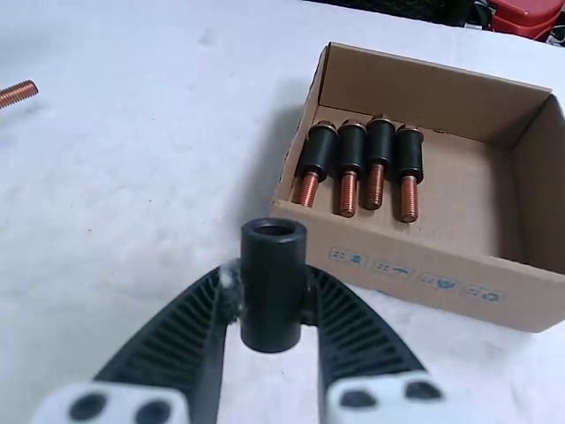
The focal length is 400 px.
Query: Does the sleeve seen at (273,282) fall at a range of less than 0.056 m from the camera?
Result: No
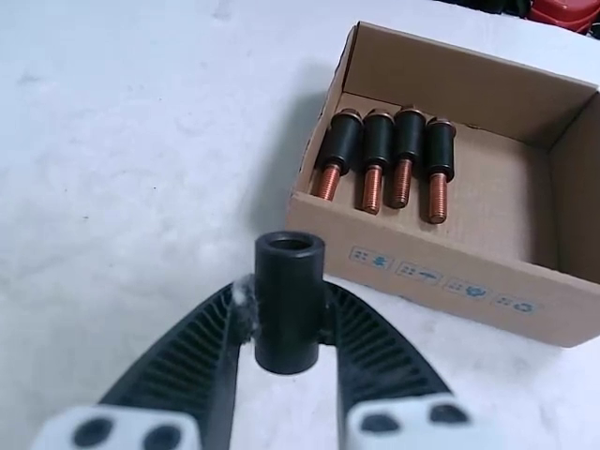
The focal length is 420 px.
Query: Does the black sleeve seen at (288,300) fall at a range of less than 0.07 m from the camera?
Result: No
